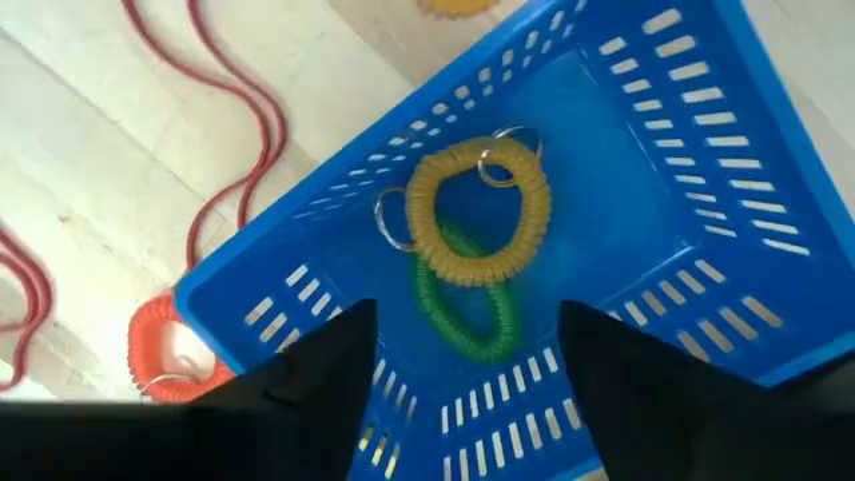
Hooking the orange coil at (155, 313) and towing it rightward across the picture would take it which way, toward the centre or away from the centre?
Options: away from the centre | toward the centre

toward the centre

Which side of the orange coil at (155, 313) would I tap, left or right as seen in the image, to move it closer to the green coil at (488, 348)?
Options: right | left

left

